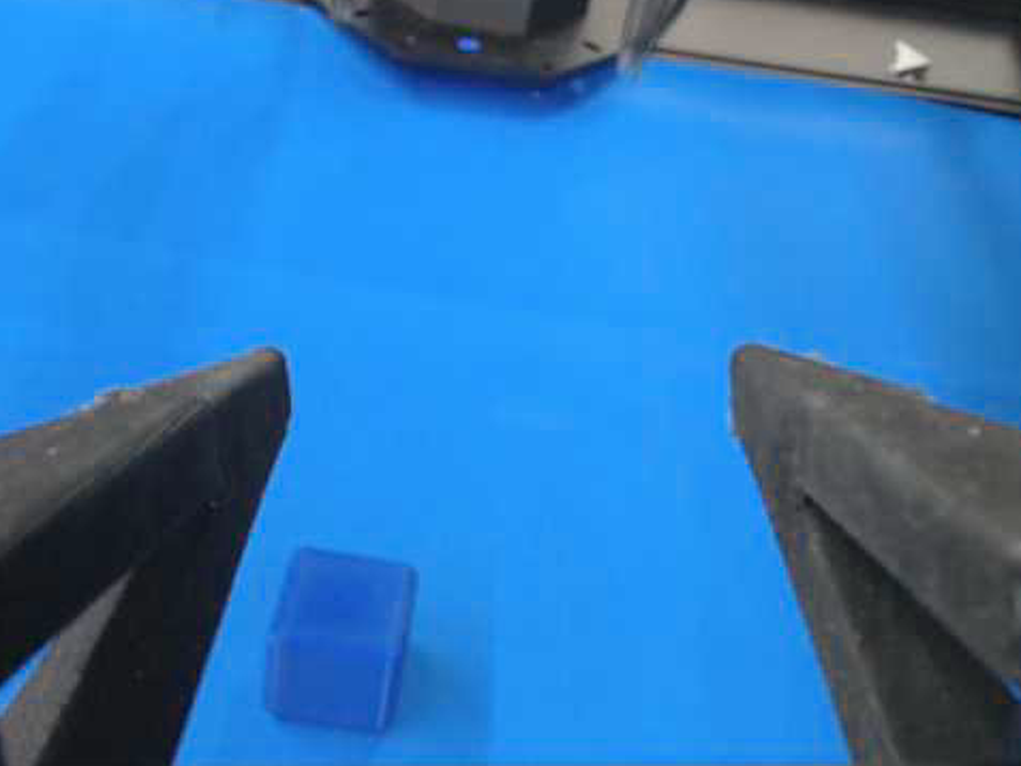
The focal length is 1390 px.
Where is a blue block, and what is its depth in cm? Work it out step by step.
Location: (341, 625)
Edge pixels: (273, 630), (405, 653)
Size in the image = √((405 − 273)² + (653 − 630)²) = 134 px
Physical size ≈ 3.9 cm
Depth = focal length × physical size ÷ size in the image = 1390 × 3.9 ÷ 134 = 40.5 cm
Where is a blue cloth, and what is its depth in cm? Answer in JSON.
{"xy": [127, 180], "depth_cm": 61.6}
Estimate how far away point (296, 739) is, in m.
0.43
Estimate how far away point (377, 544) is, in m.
0.49
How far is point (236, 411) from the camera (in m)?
0.14
